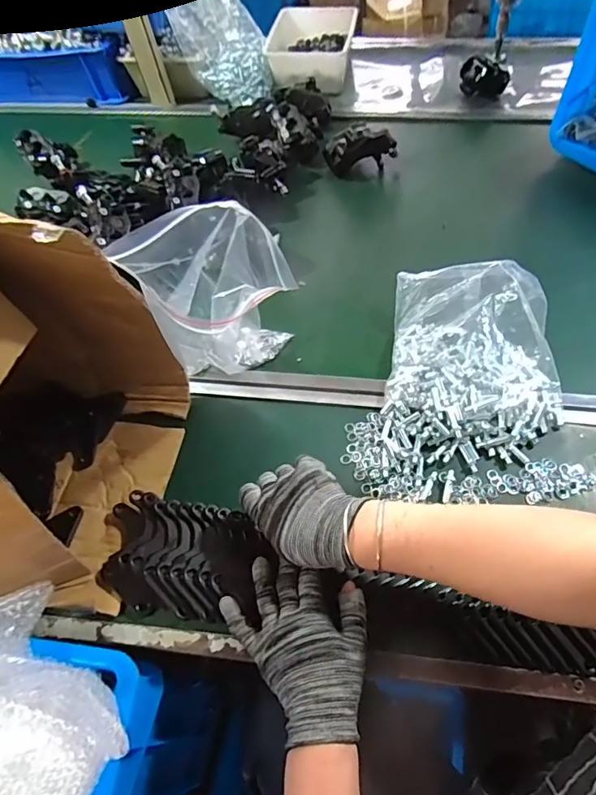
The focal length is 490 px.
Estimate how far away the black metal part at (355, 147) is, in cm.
79.7
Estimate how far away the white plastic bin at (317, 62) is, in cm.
93.8
